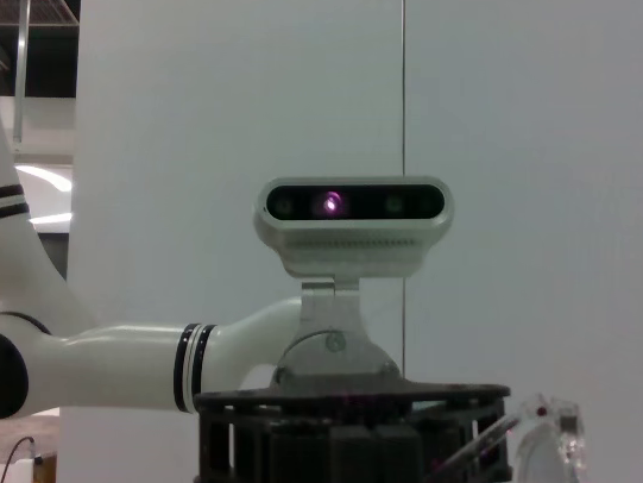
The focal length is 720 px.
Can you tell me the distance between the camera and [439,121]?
31.93 inches

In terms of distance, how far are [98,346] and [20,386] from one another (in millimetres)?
57

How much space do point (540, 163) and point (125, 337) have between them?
0.502 meters

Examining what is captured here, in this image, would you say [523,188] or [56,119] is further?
[56,119]

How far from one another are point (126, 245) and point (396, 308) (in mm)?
307

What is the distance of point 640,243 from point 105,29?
647mm

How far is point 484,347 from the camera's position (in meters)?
0.789

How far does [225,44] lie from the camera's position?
0.824 metres

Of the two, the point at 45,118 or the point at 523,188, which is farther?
the point at 45,118

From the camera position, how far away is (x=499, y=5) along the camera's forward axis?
2.699ft

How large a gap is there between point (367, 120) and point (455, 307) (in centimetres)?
23.1

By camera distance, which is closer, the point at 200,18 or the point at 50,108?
the point at 200,18

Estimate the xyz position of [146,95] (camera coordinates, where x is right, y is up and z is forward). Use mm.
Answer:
(-198, 165, 819)

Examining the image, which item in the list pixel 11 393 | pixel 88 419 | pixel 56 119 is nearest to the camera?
pixel 11 393

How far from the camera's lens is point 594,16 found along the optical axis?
0.819 meters

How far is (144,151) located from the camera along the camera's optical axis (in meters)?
0.813

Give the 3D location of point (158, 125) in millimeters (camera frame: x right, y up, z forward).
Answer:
(-184, 131, 816)

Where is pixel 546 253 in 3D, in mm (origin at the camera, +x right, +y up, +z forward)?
(249, -14, 796)

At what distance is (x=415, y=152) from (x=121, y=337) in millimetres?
412

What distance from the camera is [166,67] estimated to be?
32.36 inches

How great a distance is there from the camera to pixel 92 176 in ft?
2.663

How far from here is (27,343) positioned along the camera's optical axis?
0.522 m

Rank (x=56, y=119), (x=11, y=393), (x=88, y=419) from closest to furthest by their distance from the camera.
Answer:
(x=11, y=393)
(x=88, y=419)
(x=56, y=119)
